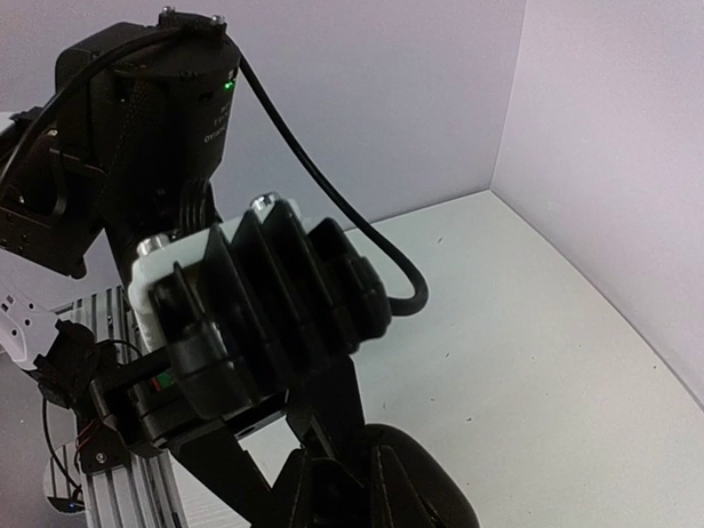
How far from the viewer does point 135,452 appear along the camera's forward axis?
0.112 metres

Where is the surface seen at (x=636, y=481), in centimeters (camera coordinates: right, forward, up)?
(37.1, 36.4, -28.1)

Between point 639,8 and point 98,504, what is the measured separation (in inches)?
37.16

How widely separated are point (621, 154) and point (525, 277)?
26.1 cm

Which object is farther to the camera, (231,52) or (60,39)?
(60,39)

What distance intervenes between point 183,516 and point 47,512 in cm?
19.5

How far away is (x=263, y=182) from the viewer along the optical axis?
562 mm

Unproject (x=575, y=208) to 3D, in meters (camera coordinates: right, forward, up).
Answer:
(0.399, 0.622, 0.099)

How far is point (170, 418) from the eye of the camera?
104 millimetres

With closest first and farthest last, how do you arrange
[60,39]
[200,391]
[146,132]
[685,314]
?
[200,391] < [146,132] < [60,39] < [685,314]

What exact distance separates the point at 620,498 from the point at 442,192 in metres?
0.612

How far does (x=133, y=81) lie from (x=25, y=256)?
0.124 m

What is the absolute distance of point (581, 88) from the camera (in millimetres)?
516

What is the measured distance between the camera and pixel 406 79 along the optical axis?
0.550 m

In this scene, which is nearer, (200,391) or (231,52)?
(200,391)

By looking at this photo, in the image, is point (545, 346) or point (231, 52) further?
point (545, 346)

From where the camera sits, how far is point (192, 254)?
0.063 m

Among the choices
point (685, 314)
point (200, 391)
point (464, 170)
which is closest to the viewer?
point (200, 391)

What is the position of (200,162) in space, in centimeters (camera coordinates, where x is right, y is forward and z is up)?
(-5.7, 13.9, 3.9)

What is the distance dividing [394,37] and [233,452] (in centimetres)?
55.1

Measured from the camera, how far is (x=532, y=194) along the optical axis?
27.93 inches

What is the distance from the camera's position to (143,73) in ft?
0.329

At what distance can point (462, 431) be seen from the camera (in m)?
0.439
